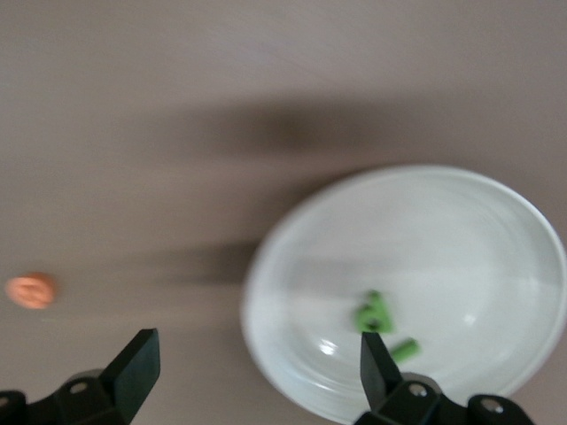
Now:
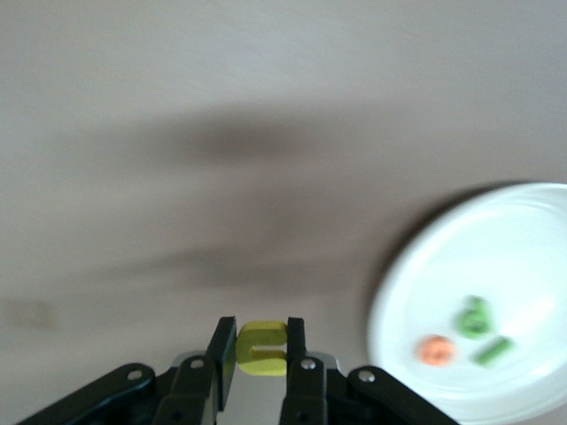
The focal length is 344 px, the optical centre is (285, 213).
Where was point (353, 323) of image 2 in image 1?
[241, 305]
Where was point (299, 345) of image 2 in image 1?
on the gripper
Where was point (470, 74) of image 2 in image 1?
[356, 32]
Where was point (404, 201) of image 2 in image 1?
[286, 177]
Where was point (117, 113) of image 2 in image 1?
out of view
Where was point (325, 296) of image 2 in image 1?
[208, 272]
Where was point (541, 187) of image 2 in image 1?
[433, 170]
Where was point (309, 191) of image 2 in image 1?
[180, 159]
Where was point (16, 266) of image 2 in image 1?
out of view
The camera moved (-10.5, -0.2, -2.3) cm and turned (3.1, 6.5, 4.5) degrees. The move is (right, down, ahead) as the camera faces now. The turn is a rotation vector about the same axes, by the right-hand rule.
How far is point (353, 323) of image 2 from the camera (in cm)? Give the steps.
In image 1: (241, 305)
Lens distortion: small
With the camera's turn undone = (241, 305) rotated by (-3.1, -6.5, -4.5) degrees = (208, 332)
Shift in x = 208 - 353 = -145 px
Pixels from centre = 208 - 285 = -77 px
Depth = (focal length · move right - pixels from centre · move ahead) / shift = (344 · (-10.5) - (-77) · (-2.3)) / (-145) = (-3612 - 177.1) / (-145) = -3789.1 / (-145) = 26.1 cm
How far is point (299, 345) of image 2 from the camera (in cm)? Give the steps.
In image 1: it moves with the camera, so can't triangulate
Estimated depth ≈ 13.3 cm
